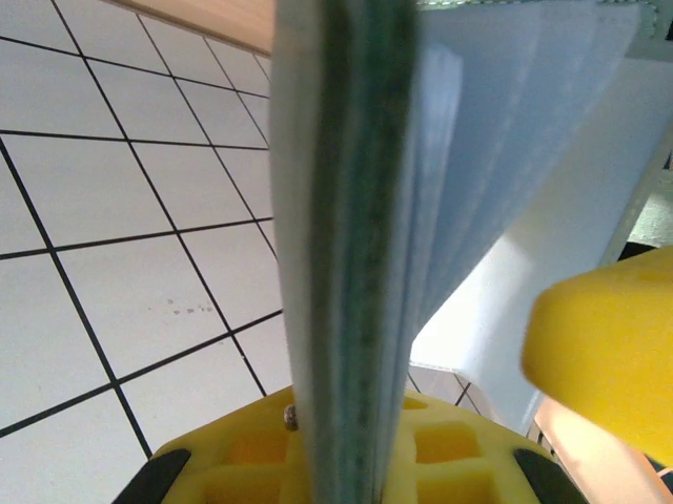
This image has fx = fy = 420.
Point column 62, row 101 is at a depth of 34.6 centimeters.
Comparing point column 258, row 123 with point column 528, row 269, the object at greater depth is point column 258, row 123.
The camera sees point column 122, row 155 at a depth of 36.1 centimeters.
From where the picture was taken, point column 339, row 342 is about 5.1 centimeters away.
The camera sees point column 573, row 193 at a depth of 13.3 centimeters.
